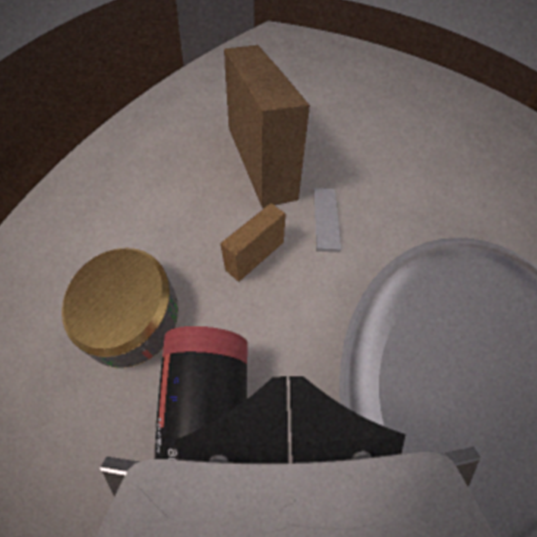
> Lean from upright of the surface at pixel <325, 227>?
90°
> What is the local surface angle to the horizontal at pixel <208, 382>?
17°
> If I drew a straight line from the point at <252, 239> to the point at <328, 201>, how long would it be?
0.10 m
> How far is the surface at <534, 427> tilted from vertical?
90°
